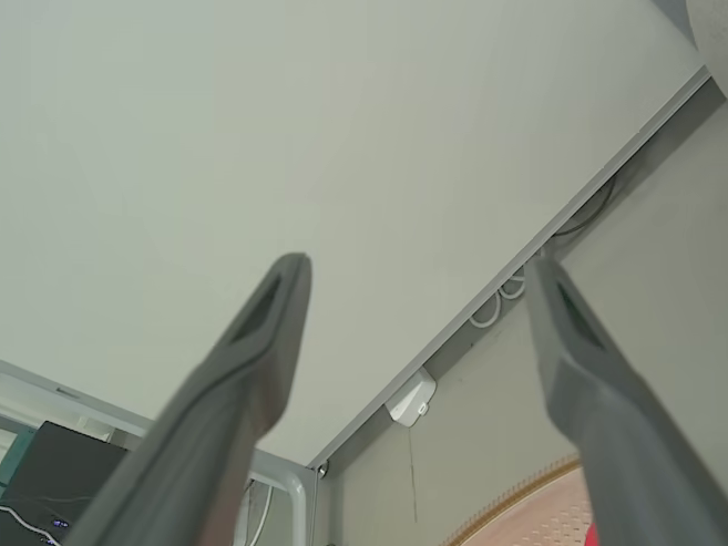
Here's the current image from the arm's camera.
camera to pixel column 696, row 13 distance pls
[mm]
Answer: The depth is 349 mm.
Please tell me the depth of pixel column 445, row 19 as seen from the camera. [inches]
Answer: Depth: 23.3 in.
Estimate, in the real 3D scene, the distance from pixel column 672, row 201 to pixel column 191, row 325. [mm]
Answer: Estimated: 700 mm.
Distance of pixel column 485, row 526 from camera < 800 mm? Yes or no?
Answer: yes
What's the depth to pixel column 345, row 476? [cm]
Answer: Looks like 105.1 cm.
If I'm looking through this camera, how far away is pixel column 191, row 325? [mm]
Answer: About 826 mm from the camera.
